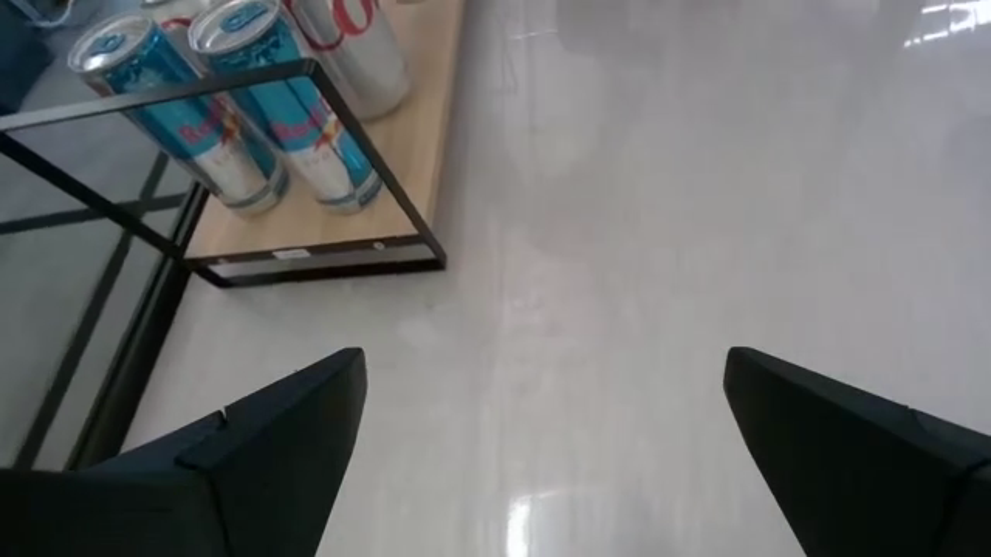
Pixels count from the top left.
Query: How far does the silver-and-blue canned beverage @ (126, 59) lie from the point of view of this shot, in cm?
Result: Approximately 27.6 cm.
Query: From the tips of the fingers, how far forward along the approach axis is the can @ (346, 28), in cm?
Result: Approximately 27.8 cm.
Query: Give the two-axis move, ignoring depth, that centers the gripper on the can @ (346, 28). Give it in cm.
Result: 11.6 cm left / 10.2 cm up.
Query: What's the left-right separation from the fingertips to the silver-and-blue canned beverage @ (126, 59), in cm?
Result: 22.0 cm left.
